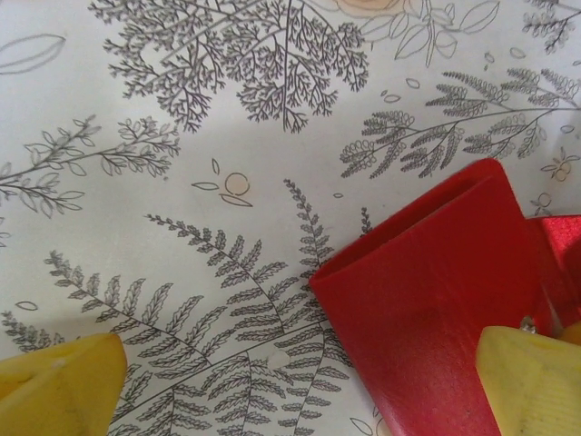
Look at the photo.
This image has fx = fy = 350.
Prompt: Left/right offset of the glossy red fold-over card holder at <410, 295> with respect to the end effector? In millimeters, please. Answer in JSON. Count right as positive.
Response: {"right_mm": 34}

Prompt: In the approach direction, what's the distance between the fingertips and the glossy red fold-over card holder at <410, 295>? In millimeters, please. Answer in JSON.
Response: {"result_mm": 18}

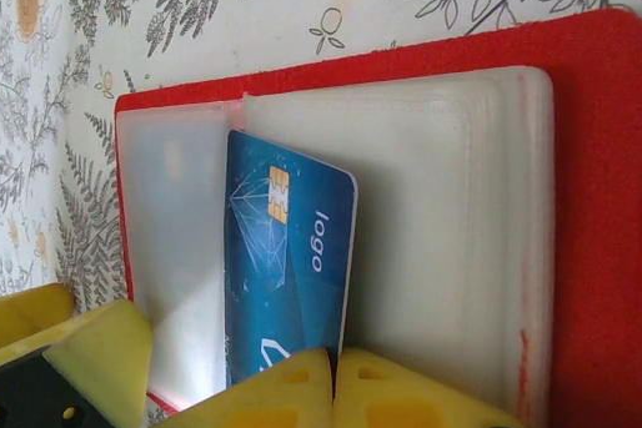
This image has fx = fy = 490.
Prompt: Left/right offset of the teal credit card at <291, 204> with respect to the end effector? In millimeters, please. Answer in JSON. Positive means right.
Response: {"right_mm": -8}

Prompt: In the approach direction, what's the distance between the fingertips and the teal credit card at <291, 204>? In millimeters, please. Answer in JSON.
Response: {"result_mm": 21}

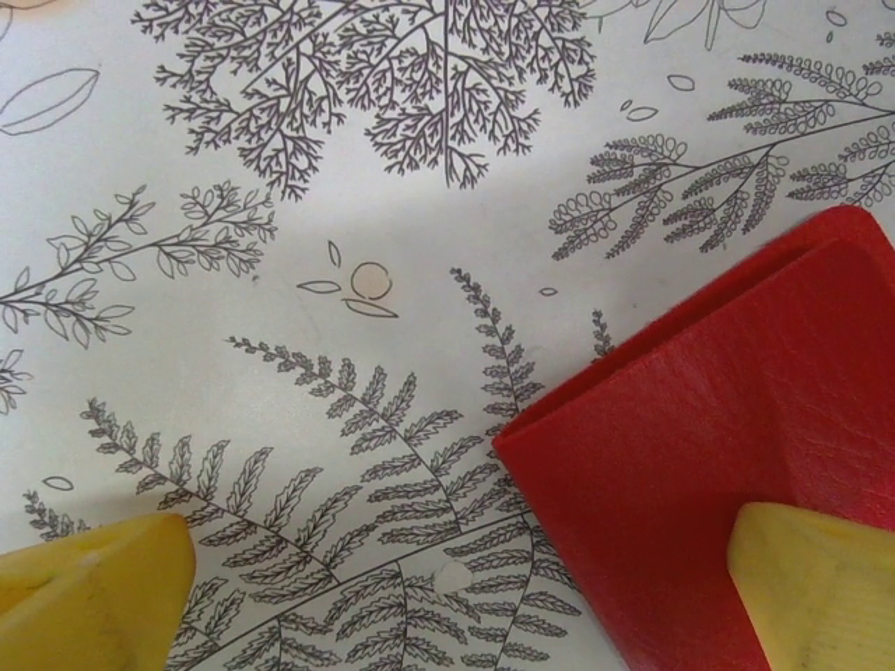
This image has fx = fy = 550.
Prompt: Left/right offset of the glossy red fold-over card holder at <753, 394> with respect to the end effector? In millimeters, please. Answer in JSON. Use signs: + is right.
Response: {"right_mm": 49}

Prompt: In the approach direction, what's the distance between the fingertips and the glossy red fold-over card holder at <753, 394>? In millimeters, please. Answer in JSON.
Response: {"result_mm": 9}

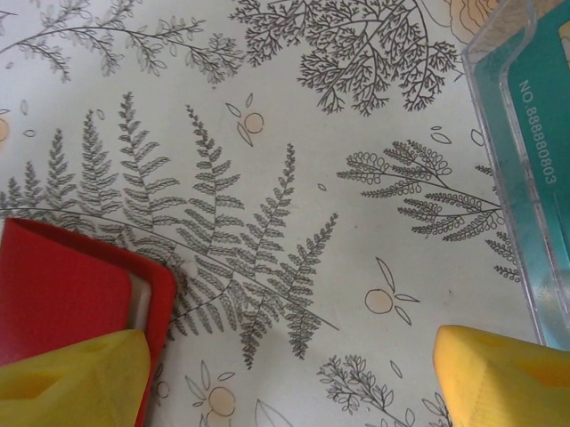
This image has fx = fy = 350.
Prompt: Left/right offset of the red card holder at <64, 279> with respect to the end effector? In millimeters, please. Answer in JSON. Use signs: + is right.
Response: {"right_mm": -82}

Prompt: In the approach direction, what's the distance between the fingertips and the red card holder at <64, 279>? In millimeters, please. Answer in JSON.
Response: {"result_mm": 34}

